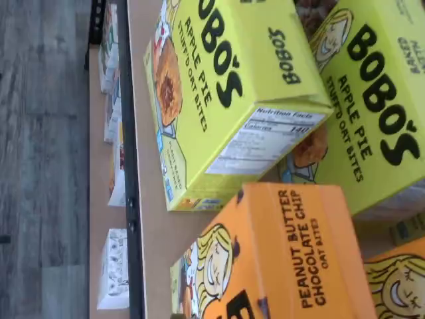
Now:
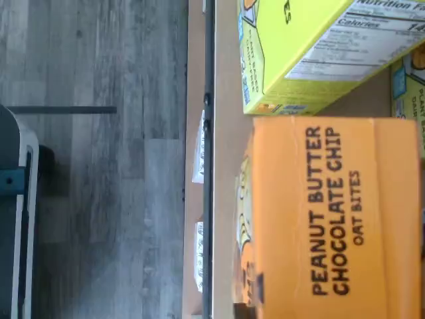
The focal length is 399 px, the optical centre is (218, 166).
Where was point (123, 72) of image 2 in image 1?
[19, 200]
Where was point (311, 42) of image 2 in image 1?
[226, 142]
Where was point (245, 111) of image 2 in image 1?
[168, 209]
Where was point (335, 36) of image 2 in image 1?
[242, 137]
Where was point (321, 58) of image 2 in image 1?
[233, 154]
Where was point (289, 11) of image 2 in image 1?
[205, 123]
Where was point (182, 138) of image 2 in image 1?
[84, 263]
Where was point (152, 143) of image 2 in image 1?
[50, 271]
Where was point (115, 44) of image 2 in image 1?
[12, 172]
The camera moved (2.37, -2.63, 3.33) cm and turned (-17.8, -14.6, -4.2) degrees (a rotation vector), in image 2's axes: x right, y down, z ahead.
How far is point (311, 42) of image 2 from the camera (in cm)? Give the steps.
Same point in image 1: (226, 142)
Lens distortion: small
With the camera's turn undone = (226, 142) rotated by (17.8, 14.6, 4.2) degrees = (343, 11)
Shift in x = 343 − 311 = 32 px
Pixels from centre = 343 − 218 = 125 px
Depth = (focal length × move right − pixels from centre × move ahead) ÷ shift = (399 × 2.37 − 125 × 3.33) ÷ 32 = (945.63 − 416.25) ÷ 32 = 529.38 ÷ 32 = 16.5 cm
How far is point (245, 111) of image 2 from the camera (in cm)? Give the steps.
Same point in image 1: (168, 209)
Lens distortion: small
With the camera's turn undone = (168, 209) rotated by (17.8, 14.6, 4.2) degrees = (273, 83)
Shift in x = 273 − 245 = 28 px
Pixels from centre = 273 − 218 = 55 px
Depth = (focal length × move right − pixels from centre × move ahead) ÷ shift = (399 × 2.37 − 55 × 3.33) ÷ 28 = (945.63 − 183.15) ÷ 28 = 762.48 ÷ 28 = 27.2 cm
